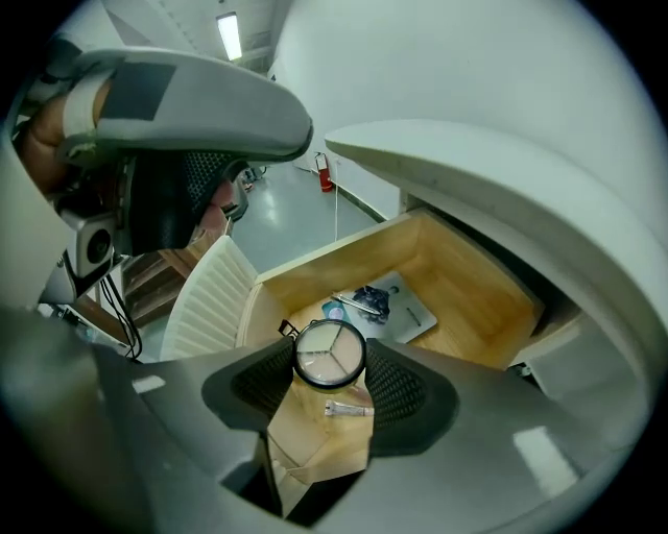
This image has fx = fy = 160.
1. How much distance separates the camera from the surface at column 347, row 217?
About 55.1 inches
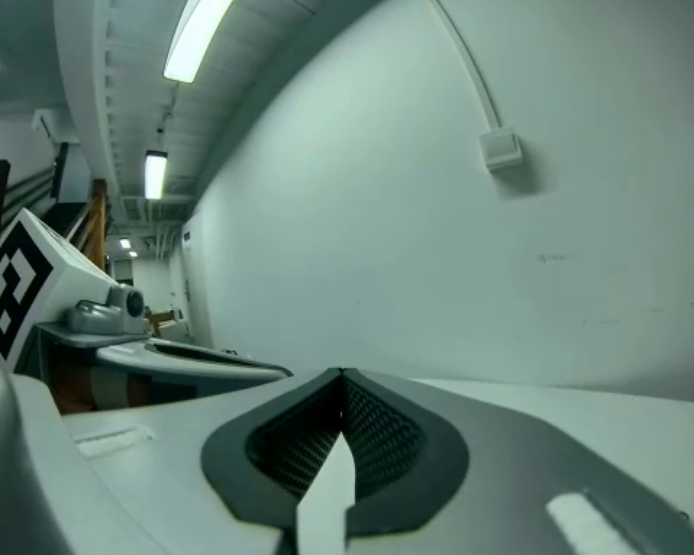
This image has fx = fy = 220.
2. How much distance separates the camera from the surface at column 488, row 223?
About 18.2 inches
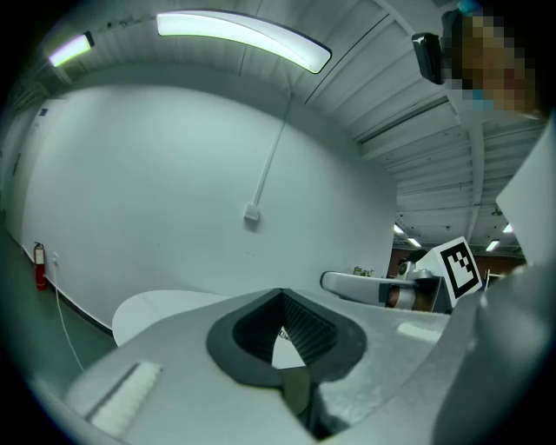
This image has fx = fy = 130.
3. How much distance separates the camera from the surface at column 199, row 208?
About 28.6 inches
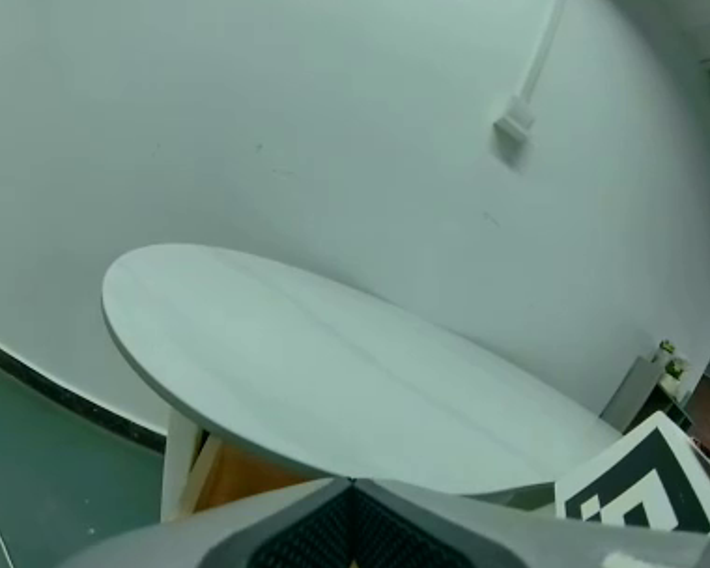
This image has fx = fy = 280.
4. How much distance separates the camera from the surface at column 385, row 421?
About 6.8 inches
